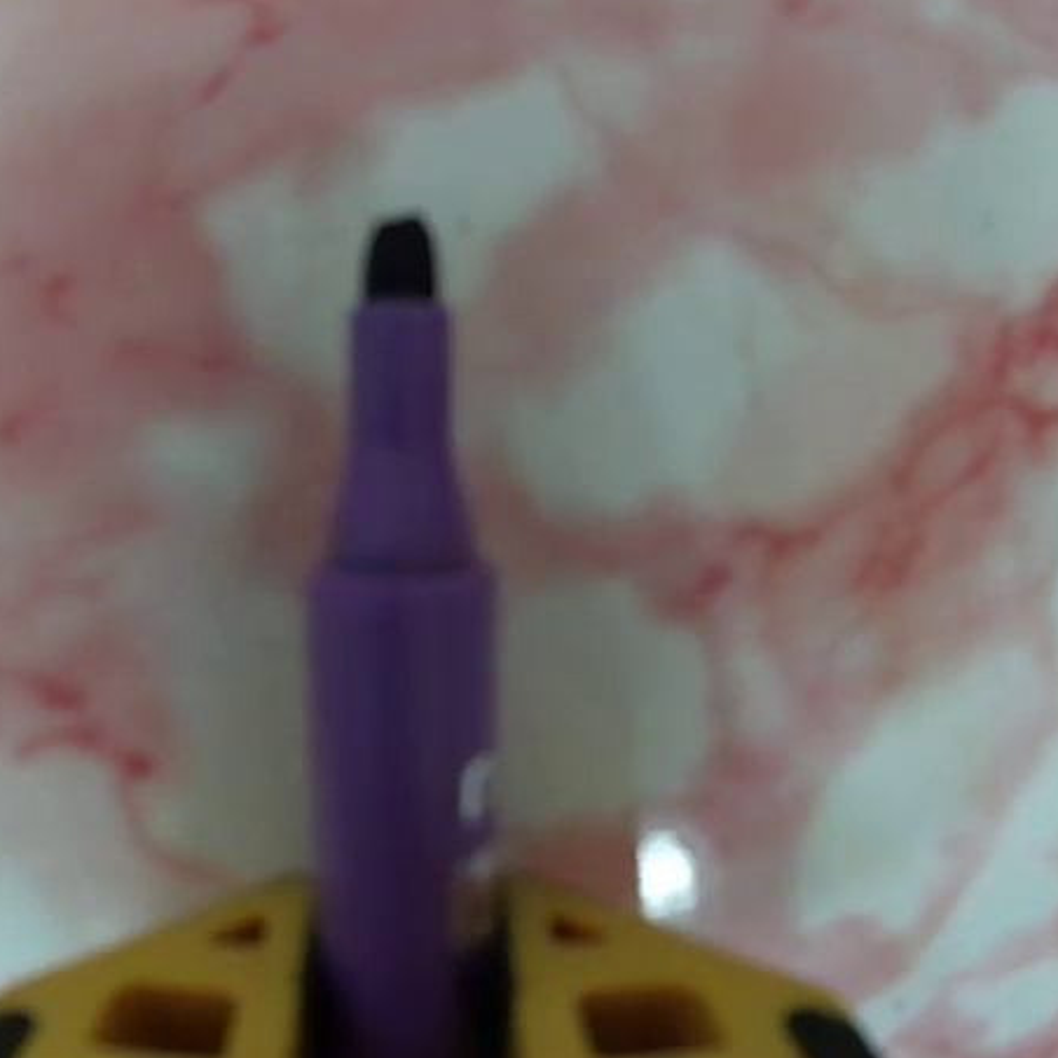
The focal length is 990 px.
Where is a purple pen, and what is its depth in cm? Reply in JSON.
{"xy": [401, 600], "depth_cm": 7.3}
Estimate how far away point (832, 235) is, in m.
0.09
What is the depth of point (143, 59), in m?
0.09
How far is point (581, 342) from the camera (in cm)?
8.9
